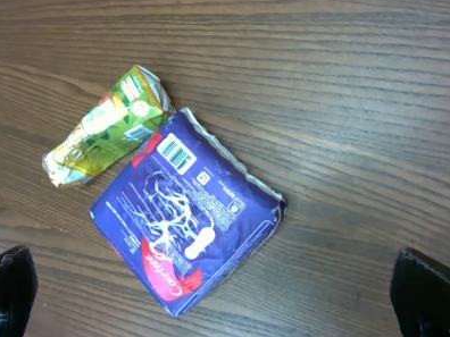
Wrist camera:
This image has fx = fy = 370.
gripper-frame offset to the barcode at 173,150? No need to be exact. Left by 3 centimetres / down by 7 centimetres / forward by 19 centimetres.
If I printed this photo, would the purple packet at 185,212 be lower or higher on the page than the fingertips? Higher.
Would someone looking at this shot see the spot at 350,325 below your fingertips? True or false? True.
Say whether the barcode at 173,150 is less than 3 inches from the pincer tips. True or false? False.
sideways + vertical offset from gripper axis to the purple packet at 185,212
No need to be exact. Left by 2 centimetres / down by 11 centimetres.
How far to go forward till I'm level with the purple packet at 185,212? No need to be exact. 17 centimetres.
